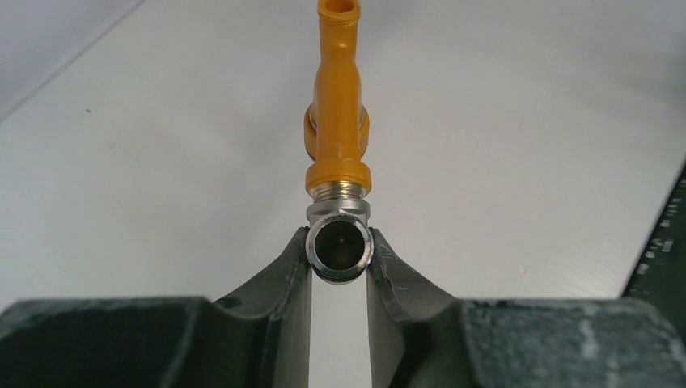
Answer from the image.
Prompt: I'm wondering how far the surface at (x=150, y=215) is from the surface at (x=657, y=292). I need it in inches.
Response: 19.0 in

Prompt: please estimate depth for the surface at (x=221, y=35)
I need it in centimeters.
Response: 48.2 cm

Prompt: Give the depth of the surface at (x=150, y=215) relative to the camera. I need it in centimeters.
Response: 37.9 cm

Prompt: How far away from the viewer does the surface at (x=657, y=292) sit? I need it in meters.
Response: 0.282 m

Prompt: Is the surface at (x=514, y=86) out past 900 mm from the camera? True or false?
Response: False

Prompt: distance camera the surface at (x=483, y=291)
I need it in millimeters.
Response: 301 mm

